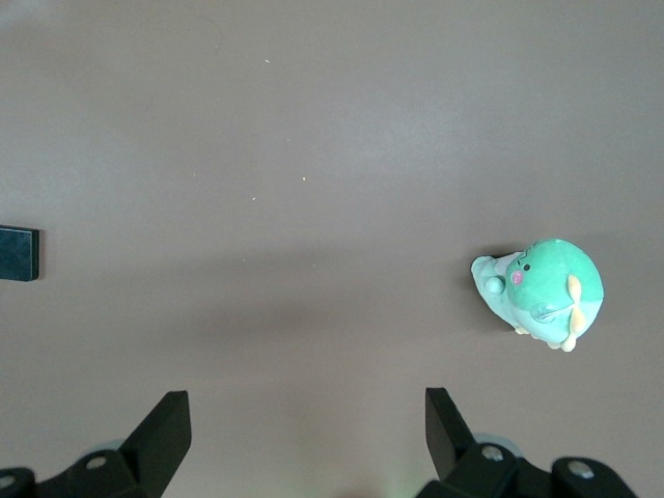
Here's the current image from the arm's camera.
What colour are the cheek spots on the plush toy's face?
The cheek spot is pink.

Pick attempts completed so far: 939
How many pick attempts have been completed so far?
So far, 939 pick attempts have been completed.

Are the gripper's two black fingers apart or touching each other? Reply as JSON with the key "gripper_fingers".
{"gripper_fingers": "apart"}

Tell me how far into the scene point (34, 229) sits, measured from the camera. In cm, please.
Around 63.6 cm

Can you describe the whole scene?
A teal and white plush toy with pale yellow details lies on a plain grey surface on the right. A dark rectangular object is partly in view at the left edge, and two black gripper fingers reach in from the bottom. A few tiny specks are scattered on the surface.

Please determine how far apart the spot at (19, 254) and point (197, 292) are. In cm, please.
Around 28.7 cm

